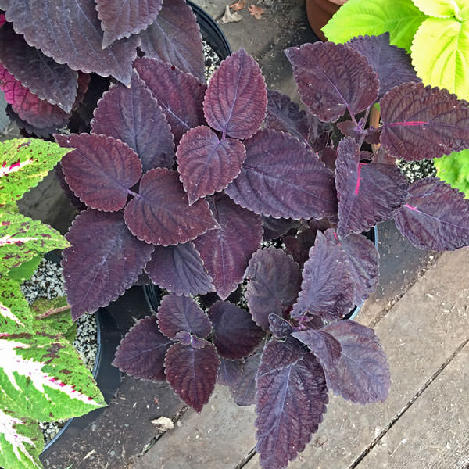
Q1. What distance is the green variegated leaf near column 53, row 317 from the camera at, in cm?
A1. The green variegated leaf near column 53, row 317 sits about 91.1 cm away.

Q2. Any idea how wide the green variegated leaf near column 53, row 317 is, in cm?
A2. Maybe 4.6 cm.

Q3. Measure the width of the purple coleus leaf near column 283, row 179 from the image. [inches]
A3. Around 3.0 in across.

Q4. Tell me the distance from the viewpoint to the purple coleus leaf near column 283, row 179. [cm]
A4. Close to 79.2 cm.

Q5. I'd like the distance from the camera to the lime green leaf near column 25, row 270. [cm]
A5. I'd say 83.2 cm.

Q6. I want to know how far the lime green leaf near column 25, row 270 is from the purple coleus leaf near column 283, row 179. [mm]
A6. About 272 mm apart.

